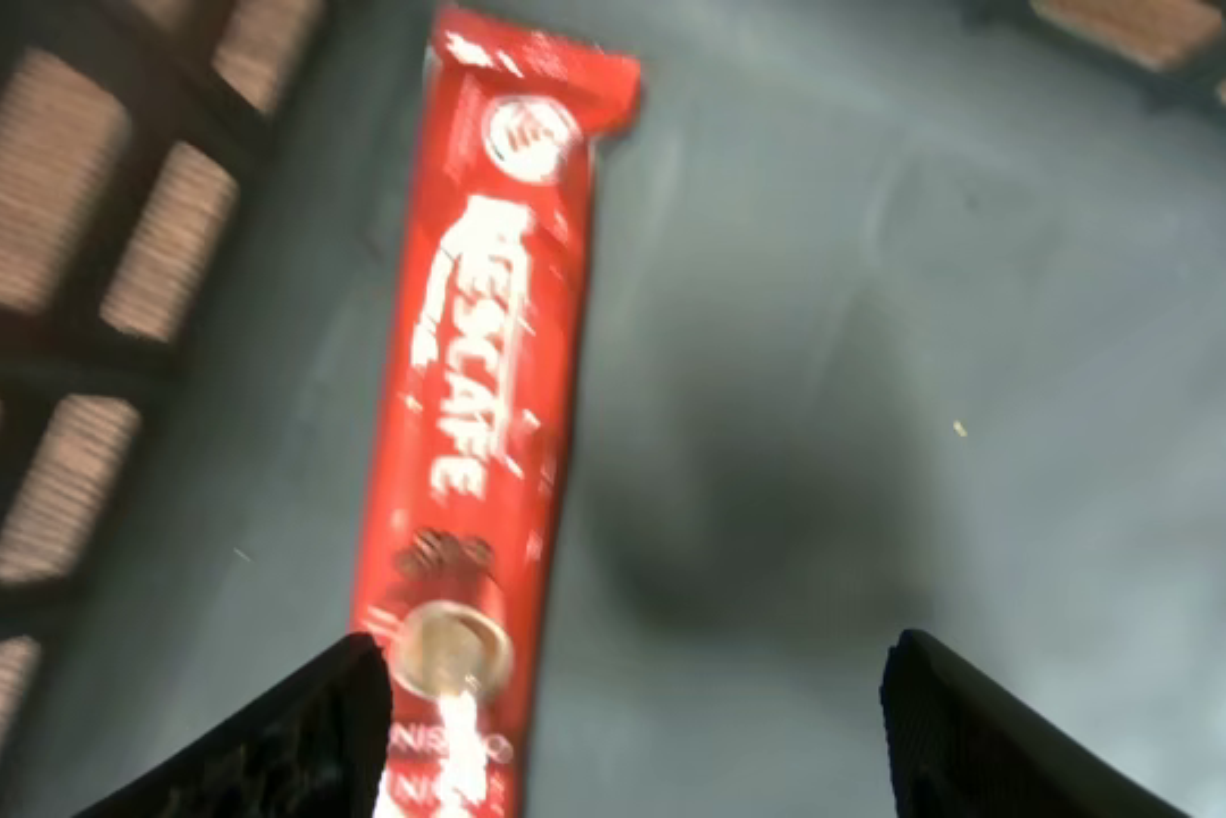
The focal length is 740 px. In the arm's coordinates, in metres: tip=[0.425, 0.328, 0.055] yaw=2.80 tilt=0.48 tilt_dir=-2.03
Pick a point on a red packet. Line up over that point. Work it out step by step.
Red packet: pixel (532, 92)
Going straight down, the gripper lands at: (624, 609)
Offset right in the image ≈ -0.016 m
Offset up in the image ≈ 0.087 m
Image right, in the arm's axes = (cos(yaw), sin(yaw)) = (cos(2.80), sin(2.80)) = (-0.942, 0.335)
Image up, in the arm's axes = (-sin(yaw), cos(yaw)) = (-0.335, -0.942)
Move = offset right * image right + offset up * image up = -0.016 * (-0.942, 0.335) + 0.087 * (-0.335, -0.942) = (-0.014, -0.087) m
New position = tip + move = (0.425, 0.328) + (-0.014, -0.087) = (0.411, 0.241) m
Length of the move = sqrt((-0.014)^2 + (-0.087)^2) = 0.088 m
Already lined up (within 0.02 m)? 0.088 >= 0.02, so no
